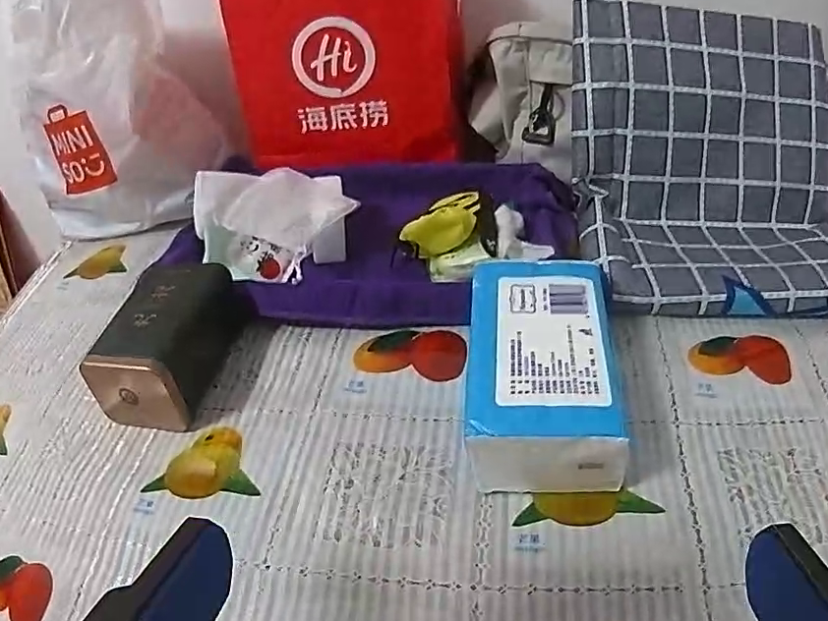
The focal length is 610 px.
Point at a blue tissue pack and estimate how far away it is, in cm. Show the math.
Location: (540, 403)
Edges: (465, 378), (619, 375)
Apparent span = sqrt((619 - 465)^2 + (378 - 375)^2) = 154 px
Real span: about 8.8 cm
Depth = focal length * real span / apparent span = 610 * 8.8 / 154 = 34.9 cm
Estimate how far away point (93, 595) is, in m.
0.295
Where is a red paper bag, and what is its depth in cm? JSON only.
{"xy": [343, 34], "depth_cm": 51.9}
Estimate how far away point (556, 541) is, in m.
0.329
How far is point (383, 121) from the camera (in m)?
0.580
